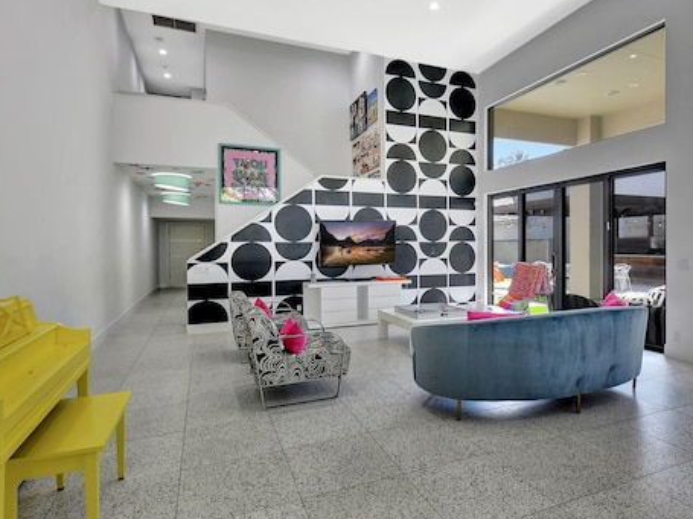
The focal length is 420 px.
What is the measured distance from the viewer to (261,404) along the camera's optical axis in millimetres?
3745

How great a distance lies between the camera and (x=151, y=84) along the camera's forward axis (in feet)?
40.6

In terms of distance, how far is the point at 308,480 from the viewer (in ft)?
8.13

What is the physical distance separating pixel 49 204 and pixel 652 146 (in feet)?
21.4

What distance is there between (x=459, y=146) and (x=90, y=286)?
6.58 metres

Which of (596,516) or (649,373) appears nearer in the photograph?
(596,516)

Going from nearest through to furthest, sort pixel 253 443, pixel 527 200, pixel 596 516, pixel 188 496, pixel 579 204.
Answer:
pixel 596 516 < pixel 188 496 < pixel 253 443 < pixel 579 204 < pixel 527 200

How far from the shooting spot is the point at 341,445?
2.88 m

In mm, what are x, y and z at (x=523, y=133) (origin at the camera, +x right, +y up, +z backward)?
(3233, 2303, -7332)

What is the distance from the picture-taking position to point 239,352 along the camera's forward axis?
5.57 meters

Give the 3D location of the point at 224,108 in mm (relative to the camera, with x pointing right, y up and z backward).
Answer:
(-2018, 2586, -7562)

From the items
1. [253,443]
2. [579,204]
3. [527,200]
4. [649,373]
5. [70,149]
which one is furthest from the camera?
[527,200]

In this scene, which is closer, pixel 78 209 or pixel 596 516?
pixel 596 516

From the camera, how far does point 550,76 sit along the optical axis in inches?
251

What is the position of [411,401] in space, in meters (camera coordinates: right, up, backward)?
(0.58, -1.20, -3.59)

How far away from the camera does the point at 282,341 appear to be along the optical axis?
3.74 m

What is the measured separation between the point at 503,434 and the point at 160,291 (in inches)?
495

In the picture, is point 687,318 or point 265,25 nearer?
point 687,318

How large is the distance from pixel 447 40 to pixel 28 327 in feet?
22.1

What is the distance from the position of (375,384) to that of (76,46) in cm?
511

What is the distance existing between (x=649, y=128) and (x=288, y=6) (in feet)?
16.6

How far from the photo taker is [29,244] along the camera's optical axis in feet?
12.9

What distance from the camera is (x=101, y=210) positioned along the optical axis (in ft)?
21.3
